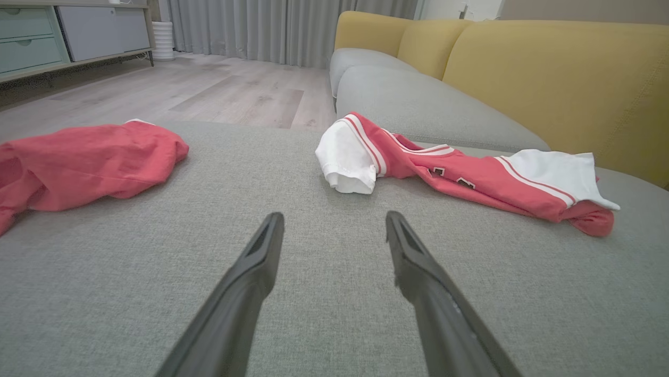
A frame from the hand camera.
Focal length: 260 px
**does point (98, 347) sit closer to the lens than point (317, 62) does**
Yep

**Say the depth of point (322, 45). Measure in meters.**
3.41m

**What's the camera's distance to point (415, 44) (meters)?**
2.11m

